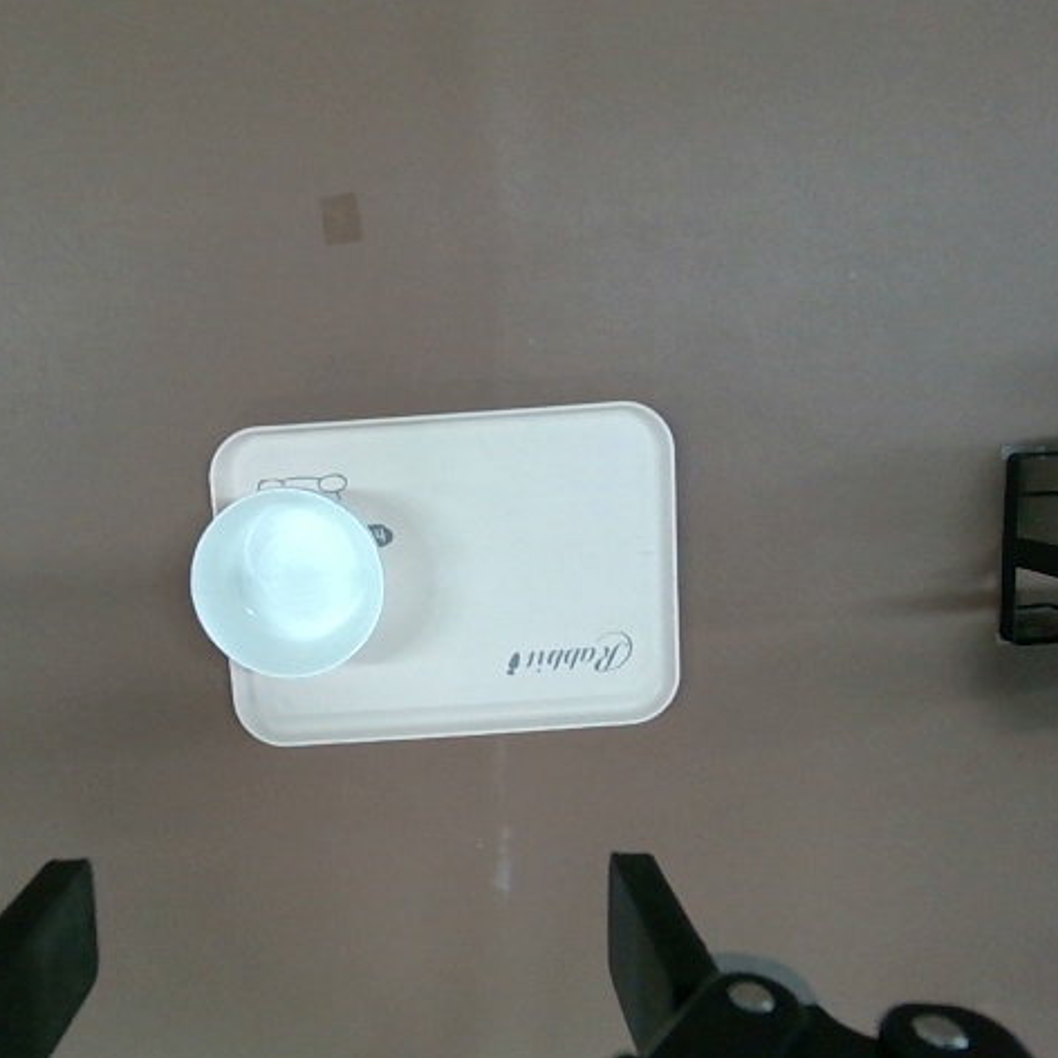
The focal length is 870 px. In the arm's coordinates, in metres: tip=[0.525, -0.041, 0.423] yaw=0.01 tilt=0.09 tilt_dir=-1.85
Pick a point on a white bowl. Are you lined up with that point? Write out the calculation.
White bowl: pixel (285, 577)
Going straight down, the gripper lands at: (412, 523)
Error right in the image ≈ -0.083 m
Error up in the image ≈ -0.032 m
Image right, in the arm's axes = (cos(yaw), sin(yaw)) = (cos(0.01), sin(0.01)) = (1.000, 0.010)
Image up, in the arm's axes = (-sin(yaw), cos(yaw)) = (-0.010, 1.000)
Move = error right × image right + error up × image up = -0.083 × (1.000, 0.010) + (-0.032) × (-0.010, 1.000) = (-0.083, -0.033) m
New position = tip + move = (0.525, -0.041) + (-0.083, -0.033) = (0.442, -0.074) m
Length of the move = √((-0.083)² + (-0.033)²) = 0.089 m
Lined up (within 0.02 m)? 0.089 ≥ 0.02, so no
